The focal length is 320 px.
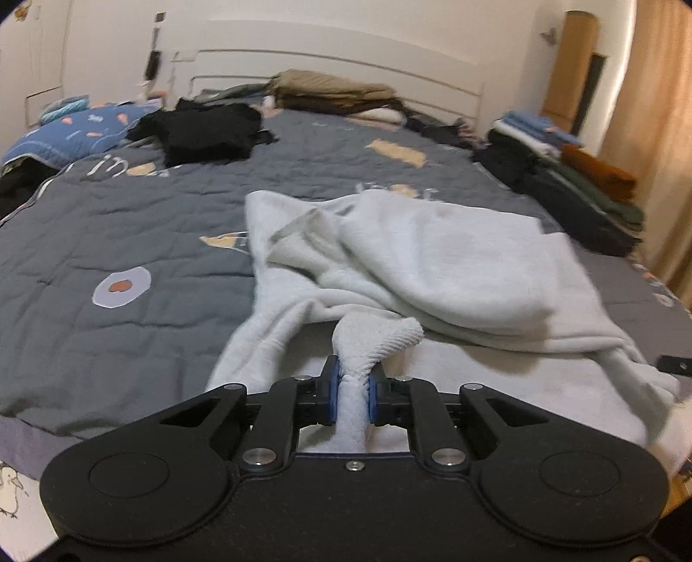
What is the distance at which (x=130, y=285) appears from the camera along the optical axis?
27.5 centimetres

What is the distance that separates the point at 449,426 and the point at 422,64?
2.001 m

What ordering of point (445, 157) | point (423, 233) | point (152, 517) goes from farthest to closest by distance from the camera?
point (445, 157) → point (423, 233) → point (152, 517)

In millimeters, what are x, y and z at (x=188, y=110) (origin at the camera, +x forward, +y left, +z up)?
(637, 412, 432)

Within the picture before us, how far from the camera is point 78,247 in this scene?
11.77 inches

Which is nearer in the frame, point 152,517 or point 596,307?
point 152,517

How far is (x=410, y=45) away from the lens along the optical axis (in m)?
1.460

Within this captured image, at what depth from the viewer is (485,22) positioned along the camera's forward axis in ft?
4.642

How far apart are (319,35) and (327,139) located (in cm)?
102.7

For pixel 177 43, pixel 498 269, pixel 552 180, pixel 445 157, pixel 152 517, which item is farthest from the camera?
pixel 177 43

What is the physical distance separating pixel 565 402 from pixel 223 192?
1.785 feet

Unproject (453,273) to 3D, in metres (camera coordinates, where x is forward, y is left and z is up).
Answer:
(0.266, -0.084, 0.010)

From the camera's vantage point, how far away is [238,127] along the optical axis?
661 millimetres

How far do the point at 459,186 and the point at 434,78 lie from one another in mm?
1283

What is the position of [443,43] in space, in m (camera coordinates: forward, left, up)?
(1.490, -0.532, 1.457)

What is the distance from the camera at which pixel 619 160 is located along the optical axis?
4.042ft

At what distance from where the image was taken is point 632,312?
452mm

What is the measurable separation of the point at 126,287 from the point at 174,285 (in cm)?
5.5

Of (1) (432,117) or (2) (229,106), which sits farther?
(1) (432,117)

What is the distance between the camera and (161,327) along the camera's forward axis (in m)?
0.247

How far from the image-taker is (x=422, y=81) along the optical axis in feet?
5.223

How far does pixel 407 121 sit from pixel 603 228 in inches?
45.90

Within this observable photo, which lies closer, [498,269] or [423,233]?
[498,269]
